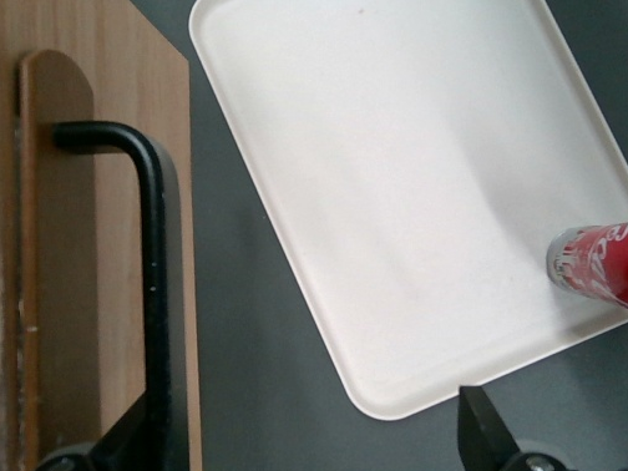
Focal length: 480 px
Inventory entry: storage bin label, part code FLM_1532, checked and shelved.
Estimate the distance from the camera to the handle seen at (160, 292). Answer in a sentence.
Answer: From the lens, the handle seen at (160, 292) is about 127 mm away.
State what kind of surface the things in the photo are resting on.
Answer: They are on a plain, dark grey surface.
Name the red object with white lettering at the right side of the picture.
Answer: A soda can
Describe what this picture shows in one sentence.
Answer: A white tray with a red can lying near its right edge sits on a dark grey surface, beside a light wooden piece with a black handle, with black gripper fingers at the bottom of the view.
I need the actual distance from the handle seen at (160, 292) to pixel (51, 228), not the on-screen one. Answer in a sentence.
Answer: A straight line from the handle seen at (160, 292) to pixel (51, 228) would be 41 mm long.
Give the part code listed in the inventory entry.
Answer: FLM_1532
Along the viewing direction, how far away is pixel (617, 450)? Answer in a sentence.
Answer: The depth of pixel (617, 450) is 360 mm.
